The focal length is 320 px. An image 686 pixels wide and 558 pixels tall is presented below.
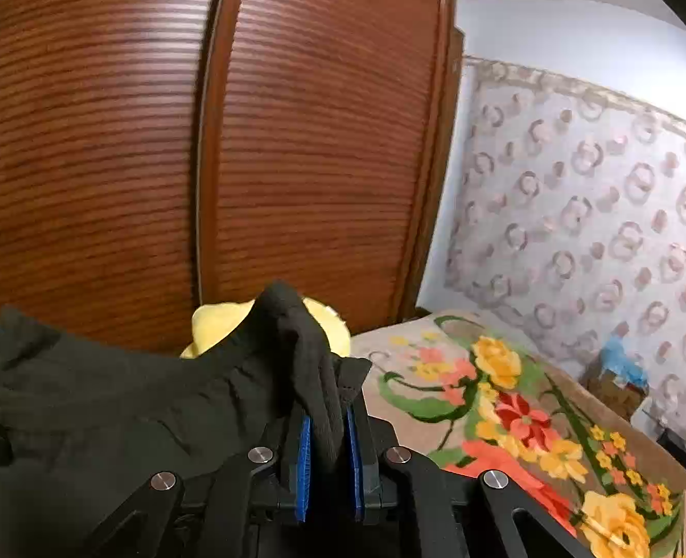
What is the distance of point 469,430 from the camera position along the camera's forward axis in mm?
608

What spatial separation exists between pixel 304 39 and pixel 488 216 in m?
1.37

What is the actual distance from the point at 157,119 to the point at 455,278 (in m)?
1.73

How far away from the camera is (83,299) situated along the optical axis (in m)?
0.60

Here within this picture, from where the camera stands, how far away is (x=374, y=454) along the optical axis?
0.238 ft

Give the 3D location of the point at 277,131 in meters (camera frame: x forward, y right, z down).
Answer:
(0.751, -0.154, -0.365)

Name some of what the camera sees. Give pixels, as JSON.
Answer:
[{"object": "flowered bed cover", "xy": [510, 426]}]

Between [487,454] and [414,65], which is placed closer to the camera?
[487,454]

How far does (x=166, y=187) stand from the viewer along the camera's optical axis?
2.191 ft

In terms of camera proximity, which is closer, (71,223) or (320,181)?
(71,223)

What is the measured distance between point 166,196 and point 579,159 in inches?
67.75

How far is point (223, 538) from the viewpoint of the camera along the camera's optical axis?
4.4 centimetres

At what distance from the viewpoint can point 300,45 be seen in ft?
2.23

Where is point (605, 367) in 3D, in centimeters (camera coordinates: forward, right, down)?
(111.2, 119.2, 36.2)

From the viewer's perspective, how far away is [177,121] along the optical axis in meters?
0.63

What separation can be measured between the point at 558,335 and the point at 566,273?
1.039 ft

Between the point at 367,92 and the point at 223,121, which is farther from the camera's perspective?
the point at 367,92

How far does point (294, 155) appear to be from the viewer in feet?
2.65
